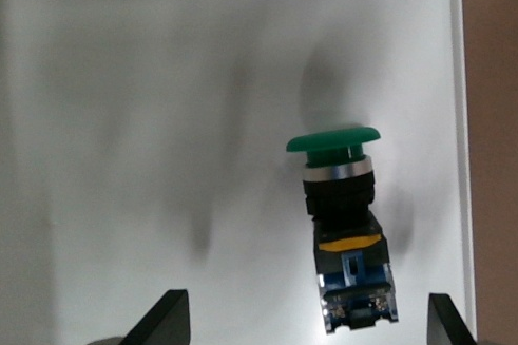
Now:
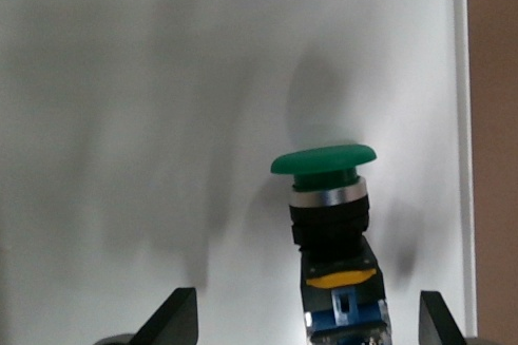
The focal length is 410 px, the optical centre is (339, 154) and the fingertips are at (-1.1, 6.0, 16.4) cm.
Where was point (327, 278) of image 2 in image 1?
[337, 243]
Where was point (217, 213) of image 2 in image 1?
[238, 189]
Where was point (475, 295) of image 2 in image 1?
[473, 274]
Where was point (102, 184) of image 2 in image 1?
[128, 165]
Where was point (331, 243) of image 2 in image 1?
[341, 213]
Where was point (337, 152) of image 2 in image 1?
[345, 133]
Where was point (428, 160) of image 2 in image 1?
[431, 143]
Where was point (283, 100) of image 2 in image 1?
[294, 88]
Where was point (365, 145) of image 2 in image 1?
[370, 127]
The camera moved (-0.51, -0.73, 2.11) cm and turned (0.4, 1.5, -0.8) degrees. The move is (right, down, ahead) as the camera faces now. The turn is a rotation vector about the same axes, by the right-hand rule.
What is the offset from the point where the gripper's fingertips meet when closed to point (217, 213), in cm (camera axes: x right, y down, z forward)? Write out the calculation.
In image 1: (238, 189)
Lens distortion: small
Without the rotation = (238, 189) rotated by (-0.4, -1.5, 0.8) degrees = (226, 191)
Parallax in y = 191 − 213 = -22 px
Pixels from centre = 191 − 154 = 37 px
Depth = (focal length × move down − pixels from centre × move ahead) ÷ parallax = (410 × (-0.73) − 37 × 2.11) ÷ (-22) = (-299.3 − 78.07) ÷ (-22) = -377.37 ÷ (-22) = 17.2 cm
Right of the camera = (x − centre x) × depth ÷ focal length = (217 − 339) × 17.2 ÷ 410 = -5.1 cm
Down from the camera = (y − centre y) × depth ÷ focal length = (213 − 154) × 17.2 ÷ 410 = 2.5 cm
Offset = (right, down, depth) − fingertips = (-5.1, 2.5, 17.2) − (-1.1, 6.0, 16.4) = (-4.0, -3.5, 0.8) cm
Is that point where the fingertips would close? no
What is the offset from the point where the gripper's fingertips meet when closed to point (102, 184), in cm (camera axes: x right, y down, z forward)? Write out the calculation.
In image 1: (128, 165)
Lens distortion: small
Without the rotation = (128, 165) rotated by (-0.4, -1.5, 0.8) degrees = (114, 165)
Parallax in y = 165 − 184 = -19 px
Pixels from centre = 165 − 154 = 11 px
Depth = (focal length × move down − pixels from centre × move ahead) ÷ parallax = (410 × (-0.73) − 11 × 2.11) ÷ (-19) = (-299.3 − 23.21) ÷ (-19) = -322.51 ÷ (-19) = 17.0 cm
Right of the camera = (x − centre x) × depth ÷ focal length = (102 − 339) × 17.0 ÷ 410 = -9.8 cm
Down from the camera = (y − centre y) × depth ÷ focal length = (184 − 154) × 17.0 ÷ 410 = 1.2 cm
Offset = (right, down, depth) − fingertips = (-9.8, 1.2, 17.0) − (-1.1, 6.0, 16.4) = (-8.7, -4.8, 0.6) cm
Is that point where the fingertips would close? no
